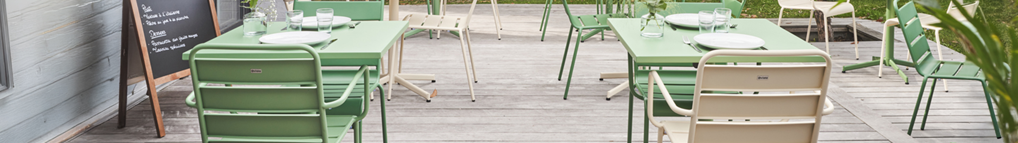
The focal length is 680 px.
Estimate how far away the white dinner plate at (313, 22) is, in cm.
265.8
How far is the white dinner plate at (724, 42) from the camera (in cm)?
218.0
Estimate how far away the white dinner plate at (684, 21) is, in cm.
267.4
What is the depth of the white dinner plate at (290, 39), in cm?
223.0
